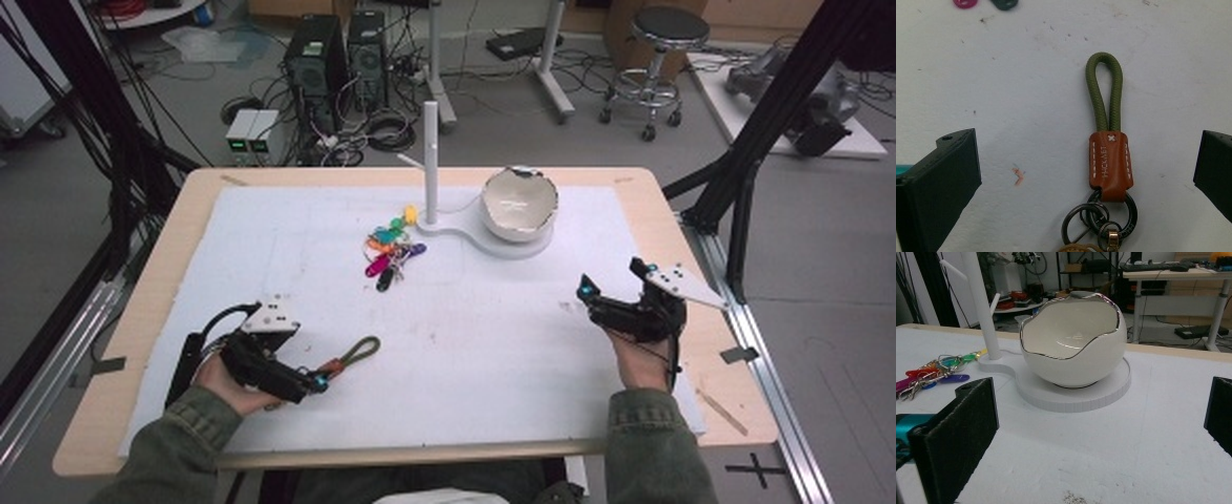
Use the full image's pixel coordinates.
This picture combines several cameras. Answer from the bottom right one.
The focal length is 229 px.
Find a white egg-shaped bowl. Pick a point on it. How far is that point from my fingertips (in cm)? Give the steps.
Where the fingertips would meet: pixel (1093, 395), depth ≈ 11.2 cm
White egg-shaped bowl: pixel (1074, 338), depth ≈ 31.9 cm
Forward = object depth − fingertip depth = 31.9 − 11.2 = 20.7 cm
Right of the fingertips ≈ -1.0 cm
Down from the fingertips ≈ -6.4 cm
Straight-line distance = √(forward² + right² + down²) = √(20.7² + (-1.0)² + (-6.4)²) = 21.7 cm
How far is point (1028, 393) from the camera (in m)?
0.291
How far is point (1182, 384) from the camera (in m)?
0.311
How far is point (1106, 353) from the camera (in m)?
0.245
